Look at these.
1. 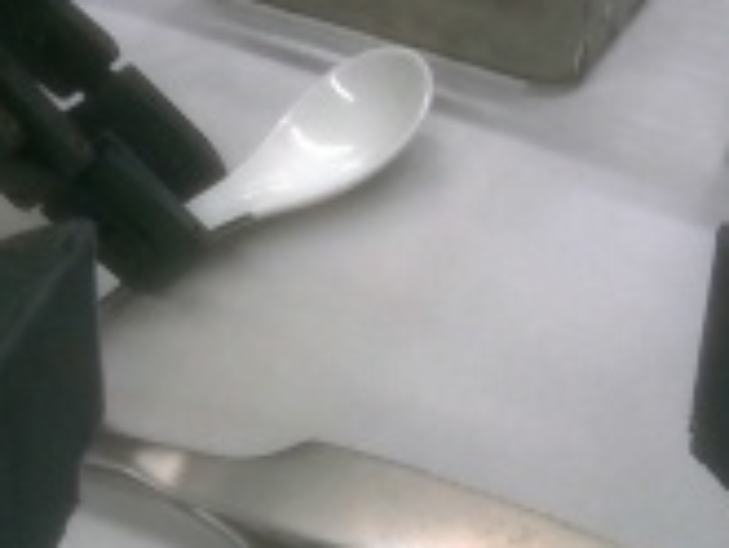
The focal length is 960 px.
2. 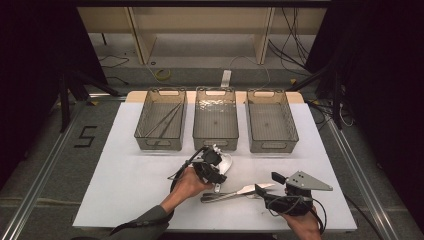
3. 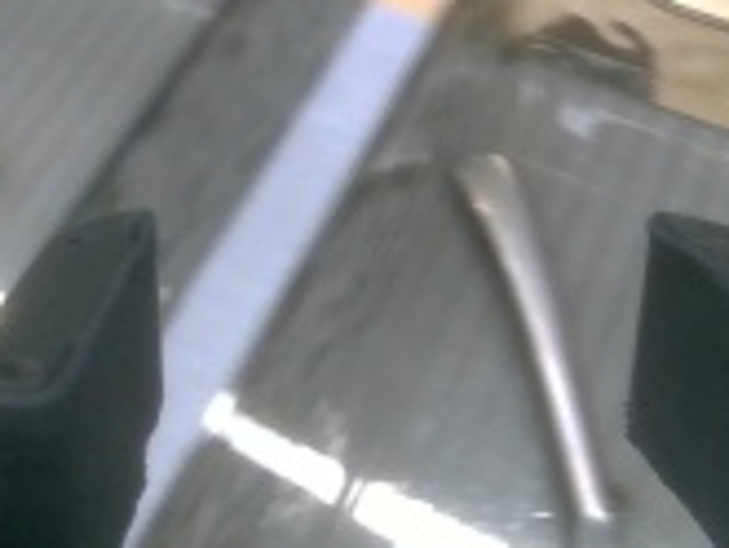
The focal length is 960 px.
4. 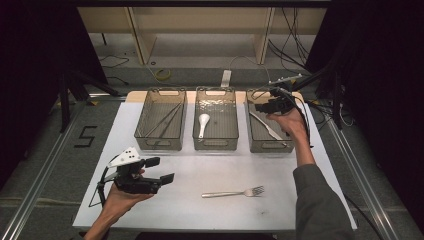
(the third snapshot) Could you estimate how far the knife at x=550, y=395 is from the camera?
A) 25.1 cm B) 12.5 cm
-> A
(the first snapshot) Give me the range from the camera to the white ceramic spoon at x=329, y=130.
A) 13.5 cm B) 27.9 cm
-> B
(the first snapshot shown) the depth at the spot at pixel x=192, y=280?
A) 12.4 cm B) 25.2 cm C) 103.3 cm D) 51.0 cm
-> B
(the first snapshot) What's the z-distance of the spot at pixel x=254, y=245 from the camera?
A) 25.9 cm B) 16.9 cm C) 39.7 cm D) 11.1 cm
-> A
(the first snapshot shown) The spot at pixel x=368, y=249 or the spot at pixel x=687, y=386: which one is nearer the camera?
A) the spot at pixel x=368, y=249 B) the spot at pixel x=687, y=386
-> B
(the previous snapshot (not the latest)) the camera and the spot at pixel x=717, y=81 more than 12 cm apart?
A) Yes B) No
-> A
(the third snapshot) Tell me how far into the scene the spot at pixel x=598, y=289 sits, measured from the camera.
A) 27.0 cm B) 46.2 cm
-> A
